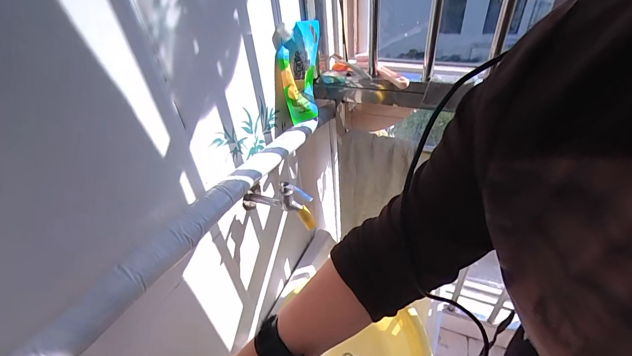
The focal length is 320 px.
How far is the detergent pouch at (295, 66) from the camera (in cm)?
69.2
